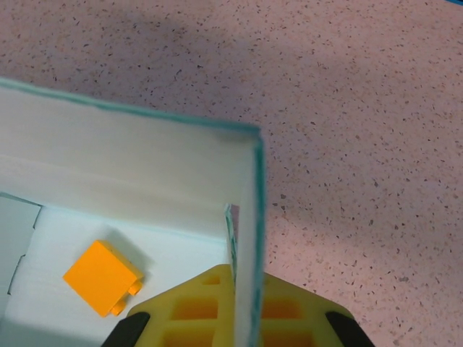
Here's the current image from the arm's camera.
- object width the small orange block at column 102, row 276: 3.9 cm
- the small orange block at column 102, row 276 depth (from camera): 18.1 cm
